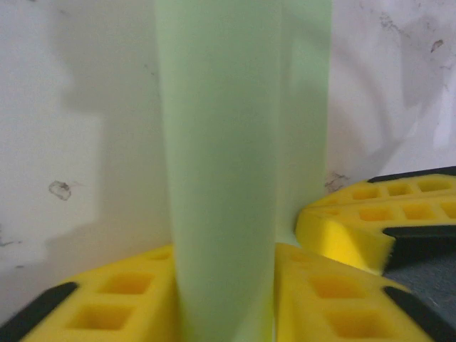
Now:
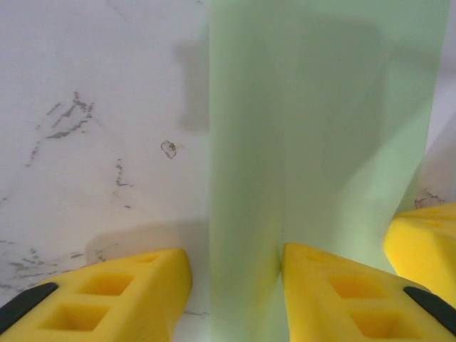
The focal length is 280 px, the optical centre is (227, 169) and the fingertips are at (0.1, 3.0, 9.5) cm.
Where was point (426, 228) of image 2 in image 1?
[328, 217]
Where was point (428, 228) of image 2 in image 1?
[330, 217]
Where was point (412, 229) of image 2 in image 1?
[318, 218]
